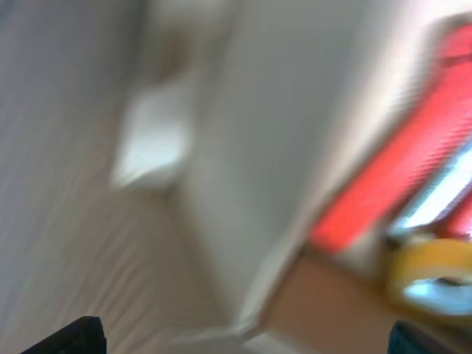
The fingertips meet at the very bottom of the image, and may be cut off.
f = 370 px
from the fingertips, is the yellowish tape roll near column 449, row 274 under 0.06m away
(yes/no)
no
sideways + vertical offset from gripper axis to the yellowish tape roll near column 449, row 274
right by 0.113m, down by 0.049m
